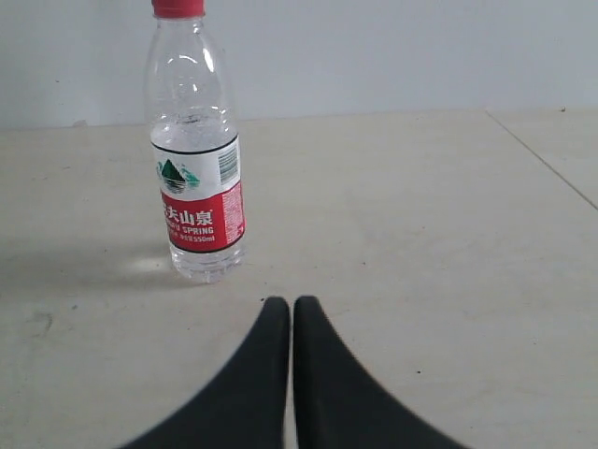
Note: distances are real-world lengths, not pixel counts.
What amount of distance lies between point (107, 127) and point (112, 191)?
0.615 ft

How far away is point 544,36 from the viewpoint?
0.640 m

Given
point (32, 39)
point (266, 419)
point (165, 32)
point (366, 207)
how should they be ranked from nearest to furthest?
point (266, 419), point (165, 32), point (366, 207), point (32, 39)

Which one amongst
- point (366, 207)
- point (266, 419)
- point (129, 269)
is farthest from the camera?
point (366, 207)

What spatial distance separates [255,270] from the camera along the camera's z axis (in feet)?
1.316

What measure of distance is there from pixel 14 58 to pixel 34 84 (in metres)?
0.038

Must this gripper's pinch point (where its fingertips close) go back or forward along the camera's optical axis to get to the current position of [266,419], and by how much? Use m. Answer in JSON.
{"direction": "back", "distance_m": 0.054}

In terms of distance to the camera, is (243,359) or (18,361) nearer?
(243,359)

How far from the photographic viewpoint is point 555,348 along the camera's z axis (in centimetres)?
32.9

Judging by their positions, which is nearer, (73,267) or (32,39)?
(73,267)

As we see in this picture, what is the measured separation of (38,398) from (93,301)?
0.283ft

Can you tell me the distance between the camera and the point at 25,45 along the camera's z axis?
0.597m

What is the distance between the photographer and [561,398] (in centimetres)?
29.6

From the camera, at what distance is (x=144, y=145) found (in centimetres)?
61.6

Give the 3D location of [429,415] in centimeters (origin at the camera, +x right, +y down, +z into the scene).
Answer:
(8.1, 13.1, 28.7)

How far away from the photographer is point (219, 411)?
2.70 inches

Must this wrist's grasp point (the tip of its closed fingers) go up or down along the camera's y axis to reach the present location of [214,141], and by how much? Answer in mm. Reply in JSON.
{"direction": "up", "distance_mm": 75}

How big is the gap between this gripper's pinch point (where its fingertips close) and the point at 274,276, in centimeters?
27.6

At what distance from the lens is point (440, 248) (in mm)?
424

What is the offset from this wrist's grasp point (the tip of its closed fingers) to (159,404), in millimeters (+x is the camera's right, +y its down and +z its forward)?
(-87, 95, 175)

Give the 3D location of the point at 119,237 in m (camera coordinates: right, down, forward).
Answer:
(-0.172, 0.032, 0.445)

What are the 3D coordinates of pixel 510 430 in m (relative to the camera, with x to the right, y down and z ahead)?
(0.127, 0.135, 0.278)

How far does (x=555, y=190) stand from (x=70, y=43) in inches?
24.11

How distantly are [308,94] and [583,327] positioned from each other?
450 mm

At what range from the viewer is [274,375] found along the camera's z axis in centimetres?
8.0

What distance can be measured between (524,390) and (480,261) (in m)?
0.129

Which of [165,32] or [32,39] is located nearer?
[165,32]
